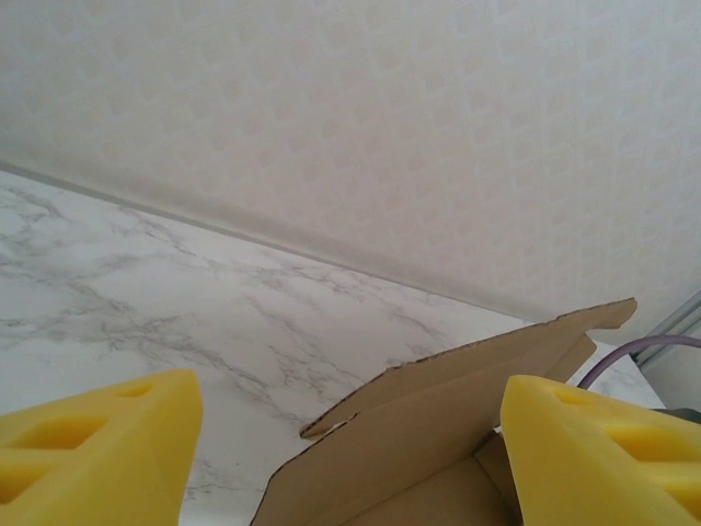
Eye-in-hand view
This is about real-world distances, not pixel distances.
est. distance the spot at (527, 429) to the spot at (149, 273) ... 507 mm
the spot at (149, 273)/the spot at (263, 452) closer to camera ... the spot at (263, 452)
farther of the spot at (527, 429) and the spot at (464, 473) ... the spot at (464, 473)
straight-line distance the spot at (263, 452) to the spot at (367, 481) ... 134 mm
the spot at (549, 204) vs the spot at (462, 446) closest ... the spot at (462, 446)
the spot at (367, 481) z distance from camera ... 310 mm
